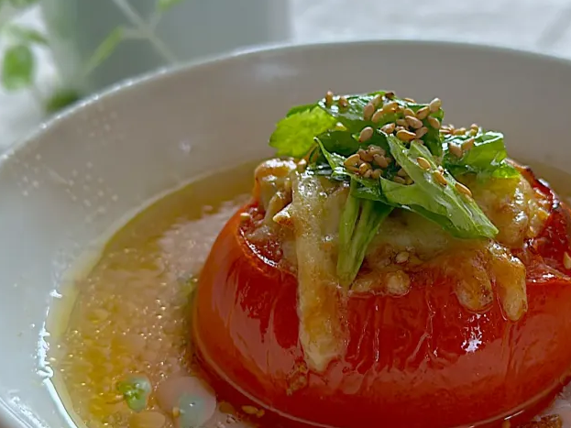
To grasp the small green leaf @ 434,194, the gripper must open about 1.0 centimetres.
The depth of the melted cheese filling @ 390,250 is 32.6 centimetres.
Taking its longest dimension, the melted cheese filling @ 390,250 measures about 5.5 centimetres.
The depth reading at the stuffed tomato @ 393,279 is 32.0 centimetres.
